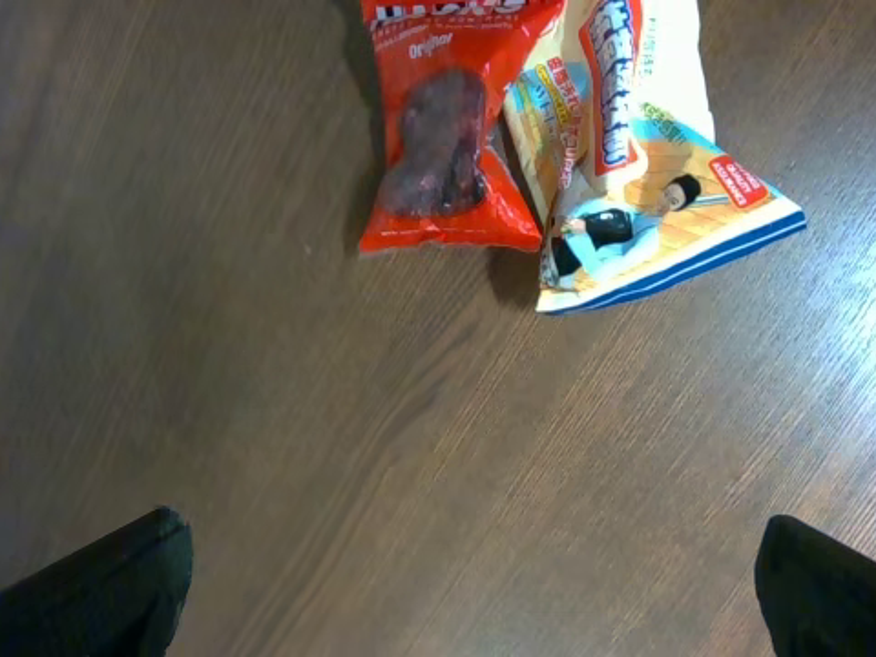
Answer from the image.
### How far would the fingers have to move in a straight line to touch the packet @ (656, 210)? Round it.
Around 23 cm, I'd say.

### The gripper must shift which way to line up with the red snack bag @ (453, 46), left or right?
Left, that's it.

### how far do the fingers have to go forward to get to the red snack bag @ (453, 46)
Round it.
Approx. 25 cm.

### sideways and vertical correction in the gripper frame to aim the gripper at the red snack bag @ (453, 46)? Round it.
It's 1 cm to the left and 8 cm up in the gripper's frame.

